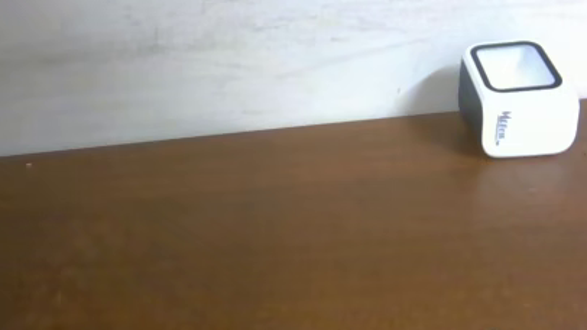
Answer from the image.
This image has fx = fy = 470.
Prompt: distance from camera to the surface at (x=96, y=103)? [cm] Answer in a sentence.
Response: The camera is 61.5 cm from the surface at (x=96, y=103).

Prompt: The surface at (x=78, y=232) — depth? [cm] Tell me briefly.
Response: Estimated at 44.7 cm.

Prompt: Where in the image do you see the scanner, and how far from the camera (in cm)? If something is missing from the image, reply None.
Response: (x=518, y=99), 49.1 cm

